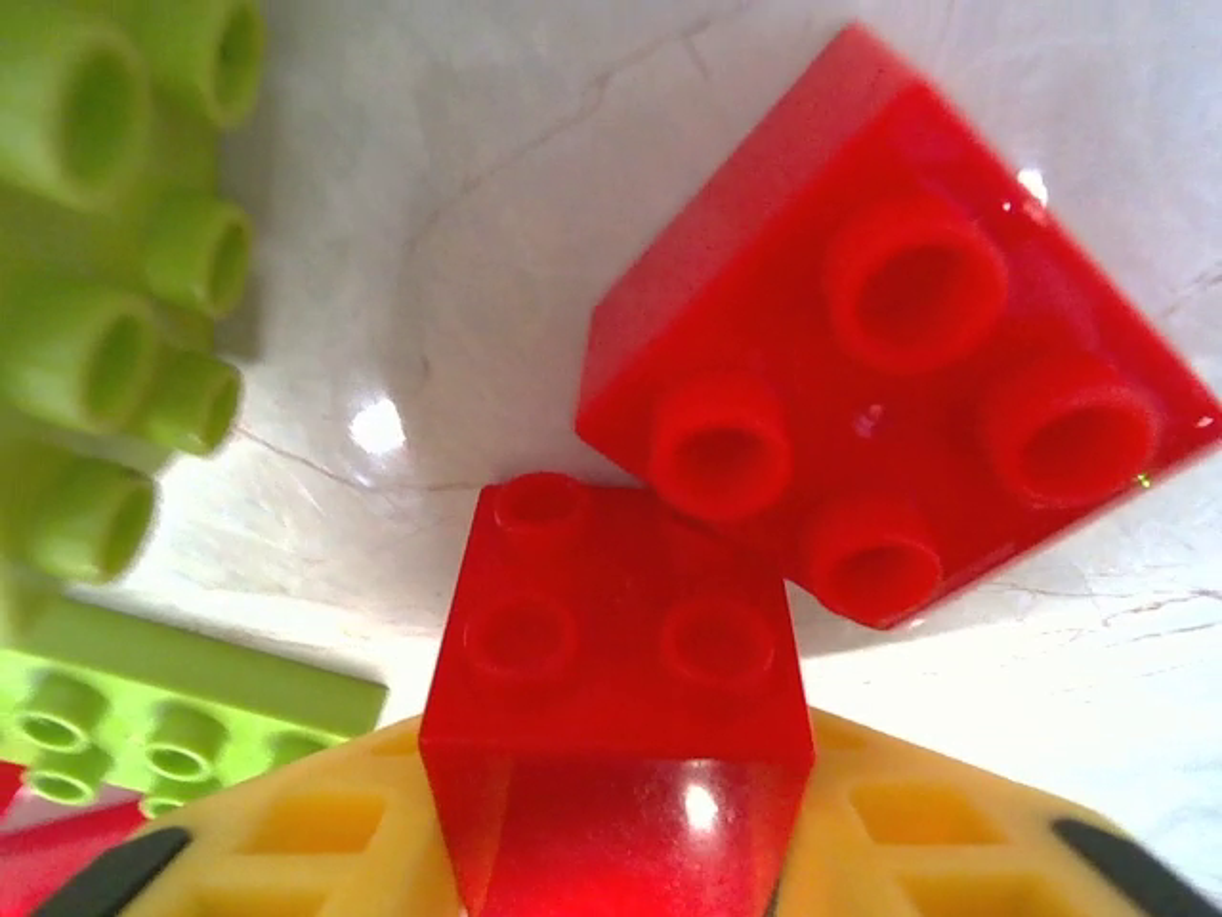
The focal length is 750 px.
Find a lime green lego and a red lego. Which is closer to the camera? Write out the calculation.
Lime green lego: at (159, 711), depth ~ 10.2 cm
Red lego: at (863, 362), depth ~ 5.1 cm
Comparison: 5.1 < 10.2
Answer: red lego
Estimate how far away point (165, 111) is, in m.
0.050
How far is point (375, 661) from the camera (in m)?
0.106
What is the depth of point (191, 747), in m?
0.099
